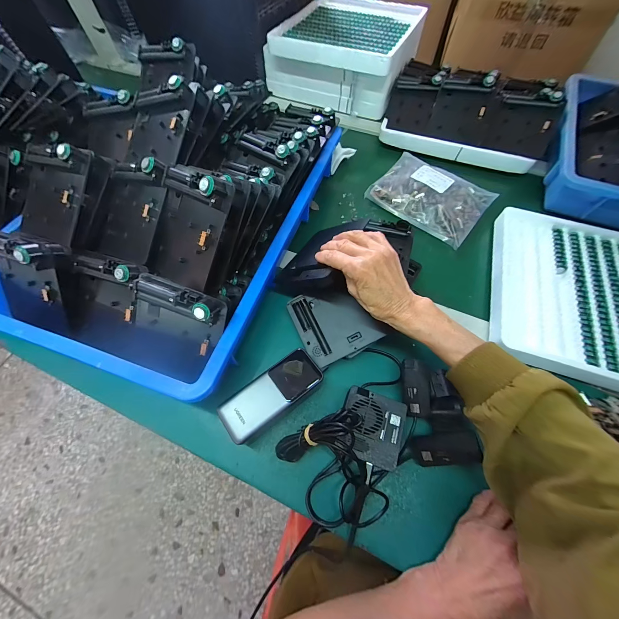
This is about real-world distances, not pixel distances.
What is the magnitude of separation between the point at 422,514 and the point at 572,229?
538 mm

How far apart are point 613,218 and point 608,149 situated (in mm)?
181

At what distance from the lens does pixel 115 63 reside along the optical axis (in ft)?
2.68

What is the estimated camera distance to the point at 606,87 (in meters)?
0.60

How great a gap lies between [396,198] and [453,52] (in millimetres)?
1568

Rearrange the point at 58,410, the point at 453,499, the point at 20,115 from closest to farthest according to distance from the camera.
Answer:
the point at 453,499 → the point at 20,115 → the point at 58,410

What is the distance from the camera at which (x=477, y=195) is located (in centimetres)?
55.4

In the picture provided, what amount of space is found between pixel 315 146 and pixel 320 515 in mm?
540

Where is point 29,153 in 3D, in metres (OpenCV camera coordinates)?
(-0.388, -0.217, 0.373)

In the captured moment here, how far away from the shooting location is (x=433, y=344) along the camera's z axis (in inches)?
11.12

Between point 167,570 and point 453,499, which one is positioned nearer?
point 453,499

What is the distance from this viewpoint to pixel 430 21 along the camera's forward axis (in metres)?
1.47

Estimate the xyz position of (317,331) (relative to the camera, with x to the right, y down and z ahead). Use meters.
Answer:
(0.012, 0.032, 0.390)

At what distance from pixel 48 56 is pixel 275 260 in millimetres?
1041

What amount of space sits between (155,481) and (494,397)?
3.820 ft

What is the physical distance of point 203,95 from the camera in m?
0.39

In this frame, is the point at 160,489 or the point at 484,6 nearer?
the point at 160,489

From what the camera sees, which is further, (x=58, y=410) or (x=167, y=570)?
(x=58, y=410)

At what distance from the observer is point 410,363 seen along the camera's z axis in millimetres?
342

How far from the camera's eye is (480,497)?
0.31 m

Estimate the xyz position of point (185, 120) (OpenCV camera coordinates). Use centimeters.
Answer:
(-17.2, -26.2, 37.2)

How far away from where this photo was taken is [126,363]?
1.002 ft

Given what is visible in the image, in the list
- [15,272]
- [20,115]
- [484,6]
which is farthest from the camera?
[484,6]
